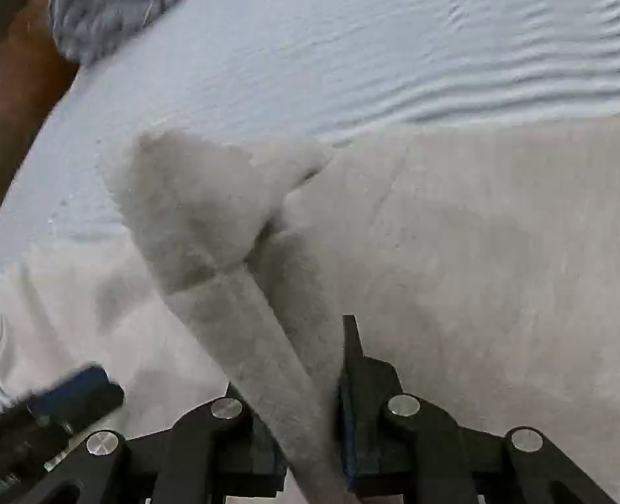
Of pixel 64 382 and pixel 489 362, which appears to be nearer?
pixel 489 362

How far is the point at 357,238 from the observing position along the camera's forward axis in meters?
0.187

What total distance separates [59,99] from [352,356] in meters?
1.368

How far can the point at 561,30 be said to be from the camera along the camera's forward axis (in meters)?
0.192

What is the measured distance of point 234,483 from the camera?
0.069 metres

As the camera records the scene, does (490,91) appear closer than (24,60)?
Yes

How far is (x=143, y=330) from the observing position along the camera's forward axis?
0.249 m

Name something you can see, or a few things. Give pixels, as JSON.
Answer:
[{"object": "pants", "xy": [259, 304]}]

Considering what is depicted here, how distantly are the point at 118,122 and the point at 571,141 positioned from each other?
1.884ft

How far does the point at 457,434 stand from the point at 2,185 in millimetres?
1278

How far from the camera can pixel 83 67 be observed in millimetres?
1089

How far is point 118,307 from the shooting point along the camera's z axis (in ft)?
0.885

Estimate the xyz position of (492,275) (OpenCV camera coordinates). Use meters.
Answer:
(0.075, 0.010, 0.155)

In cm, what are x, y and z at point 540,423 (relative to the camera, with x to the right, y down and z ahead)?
(8.4, 6.4, 12.1)

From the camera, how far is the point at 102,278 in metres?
0.285

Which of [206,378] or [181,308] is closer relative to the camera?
[181,308]

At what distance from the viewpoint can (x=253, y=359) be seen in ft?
0.286

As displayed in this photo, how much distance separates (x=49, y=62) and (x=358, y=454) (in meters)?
1.462
